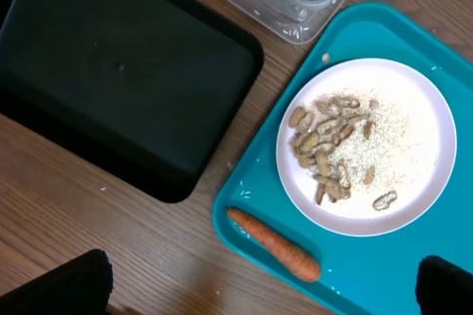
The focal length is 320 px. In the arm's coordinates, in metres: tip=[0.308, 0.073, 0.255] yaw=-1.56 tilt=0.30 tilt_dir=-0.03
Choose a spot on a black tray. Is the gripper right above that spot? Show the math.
Black tray: at (43, 100)
Going straight down, the gripper lands at: (261, 148)
Offset right in the picture ~ -0.236 m
Offset up in the picture ~ 0.049 m
Picture right, in the arm's axes = (cos(yaw), sin(yaw)) = (cos(-1.56), sin(-1.56)) = (0.011, -1.000)
Picture up, in the arm's axes = (-sin(yaw), cos(yaw)) = (1.000, 0.011)
Move = offset right * picture right + offset up * picture up = -0.236 * (0.011, -1.000) + 0.049 * (1.000, 0.011) = (0.046, 0.237) m
Target = tip + move = (0.308, 0.073) + (0.046, 0.237) = (0.354, 0.310) m
Length of the move = sqrt(0.046**2 + 0.237**2) = 0.241 m
Lined up (within 0.02 m)? 0.241 >= 0.02, so no
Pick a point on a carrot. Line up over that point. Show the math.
Carrot: at (296, 259)
Going straight down, the gripper lands at: (261, 148)
Offset right in the picture ~ 0.040 m
Offset up in the picture ~ -0.118 m
Picture right, in the arm's axes = (cos(yaw), sin(yaw)) = (cos(-1.56), sin(-1.56)) = (0.011, -1.000)
Picture up, in the arm's axes = (-sin(yaw), cos(yaw)) = (1.000, 0.011)
Move = offset right * picture right + offset up * picture up = 0.040 * (0.011, -1.000) + (-0.118) * (1.000, 0.011) = (-0.118, -0.041) m
Target = tip + move = (0.308, 0.073) + (-0.118, -0.041) = (0.190, 0.032) m
Length of the move = sqrt((-0.118)**2 + (-0.041)**2) = 0.125 m
Lined up before moving (within 0.02 m)? 0.125 >= 0.02, so no
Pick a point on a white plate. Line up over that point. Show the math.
White plate: at (373, 72)
Going straight down, the gripper lands at: (261, 148)
Offset right in the picture ~ 0.115 m
Offset up in the picture ~ 0.081 m
Picture right, in the arm's axes = (cos(yaw), sin(yaw)) = (cos(-1.56), sin(-1.56)) = (0.011, -1.000)
Picture up, in the arm's axes = (-sin(yaw), cos(yaw)) = (1.000, 0.011)
Move = offset right * picture right + offset up * picture up = 0.115 * (0.011, -1.000) + 0.081 * (1.000, 0.011) = (0.082, -0.114) m
Target = tip + move = (0.308, 0.073) + (0.082, -0.114) = (0.390, -0.041) m
Length of the move = sqrt(0.082**2 + (-0.114)**2) = 0.140 m
Lined up before moving (within 0.02 m)? 0.140 >= 0.02, so no
